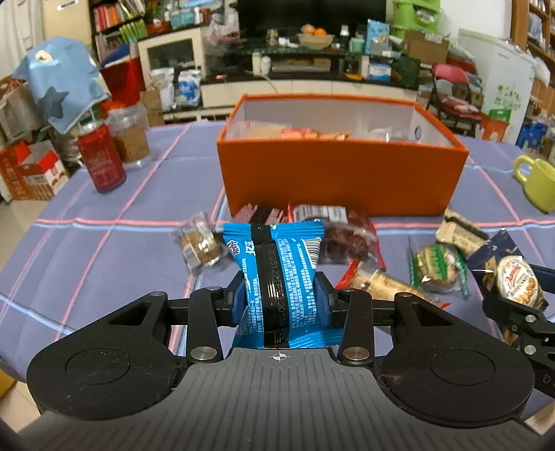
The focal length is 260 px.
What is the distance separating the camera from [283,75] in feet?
4.707

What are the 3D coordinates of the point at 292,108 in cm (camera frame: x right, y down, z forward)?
(1.4, -17.1, 38.4)

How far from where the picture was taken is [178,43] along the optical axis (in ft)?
4.472

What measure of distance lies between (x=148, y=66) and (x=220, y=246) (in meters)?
1.829

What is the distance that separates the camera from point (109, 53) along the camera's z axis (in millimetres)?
1489

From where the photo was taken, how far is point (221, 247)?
265 mm

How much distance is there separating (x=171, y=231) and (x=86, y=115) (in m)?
1.253

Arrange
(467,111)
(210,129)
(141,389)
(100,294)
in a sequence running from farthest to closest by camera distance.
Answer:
(467,111), (210,129), (100,294), (141,389)

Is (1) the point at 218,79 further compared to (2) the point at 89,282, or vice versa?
(1) the point at 218,79

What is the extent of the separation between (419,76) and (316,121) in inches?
57.54

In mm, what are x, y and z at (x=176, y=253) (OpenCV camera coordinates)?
(-122, 42, 275)

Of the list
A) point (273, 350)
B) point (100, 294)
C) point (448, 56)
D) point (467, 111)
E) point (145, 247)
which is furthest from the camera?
point (448, 56)

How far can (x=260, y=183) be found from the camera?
0.280 metres

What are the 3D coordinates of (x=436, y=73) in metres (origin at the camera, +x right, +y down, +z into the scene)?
(0.908, -0.850, 1.163)

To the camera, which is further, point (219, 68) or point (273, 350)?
point (219, 68)

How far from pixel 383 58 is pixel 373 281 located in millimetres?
1634

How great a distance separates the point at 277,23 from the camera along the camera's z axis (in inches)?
55.69

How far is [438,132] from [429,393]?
0.359 m

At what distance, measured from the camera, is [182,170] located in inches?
16.08

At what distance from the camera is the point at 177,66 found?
1488 millimetres

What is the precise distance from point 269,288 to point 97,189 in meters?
0.405

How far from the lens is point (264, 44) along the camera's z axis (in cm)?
140.5
